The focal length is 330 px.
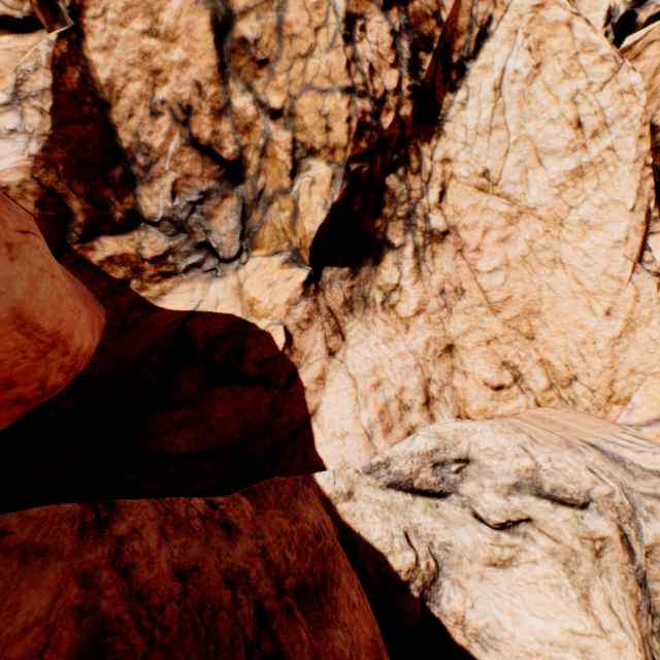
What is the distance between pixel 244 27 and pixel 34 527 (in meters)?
14.3

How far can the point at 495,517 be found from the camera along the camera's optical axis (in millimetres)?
7305

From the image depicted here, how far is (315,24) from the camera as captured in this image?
34.6ft

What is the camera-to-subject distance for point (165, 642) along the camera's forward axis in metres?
3.58

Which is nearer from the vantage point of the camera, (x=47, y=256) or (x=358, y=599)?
(x=47, y=256)

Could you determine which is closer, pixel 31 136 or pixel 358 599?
pixel 358 599

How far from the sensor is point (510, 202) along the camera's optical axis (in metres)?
13.3

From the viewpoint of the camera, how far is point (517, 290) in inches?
487

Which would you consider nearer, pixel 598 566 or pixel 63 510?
pixel 63 510

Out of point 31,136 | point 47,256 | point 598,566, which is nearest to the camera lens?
point 47,256

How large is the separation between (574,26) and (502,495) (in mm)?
18468

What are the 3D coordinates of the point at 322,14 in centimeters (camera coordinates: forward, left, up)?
(1039, 24, 992)

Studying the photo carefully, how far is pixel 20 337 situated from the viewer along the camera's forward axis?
4.07 m

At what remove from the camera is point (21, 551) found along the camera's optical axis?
4.12m

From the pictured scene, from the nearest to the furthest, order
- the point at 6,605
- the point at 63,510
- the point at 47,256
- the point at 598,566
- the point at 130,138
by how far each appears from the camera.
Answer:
the point at 6,605
the point at 47,256
the point at 63,510
the point at 598,566
the point at 130,138

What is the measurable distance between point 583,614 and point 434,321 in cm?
810

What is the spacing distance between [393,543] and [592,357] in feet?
33.0

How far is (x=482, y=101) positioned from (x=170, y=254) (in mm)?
13921

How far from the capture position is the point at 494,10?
13.1m

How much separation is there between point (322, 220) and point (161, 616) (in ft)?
35.0

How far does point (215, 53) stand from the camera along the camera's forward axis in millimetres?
11320

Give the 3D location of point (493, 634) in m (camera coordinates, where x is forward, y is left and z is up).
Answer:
(6.75, -3.35, -6.24)

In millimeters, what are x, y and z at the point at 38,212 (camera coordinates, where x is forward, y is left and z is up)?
(10156, 8966, 3602)
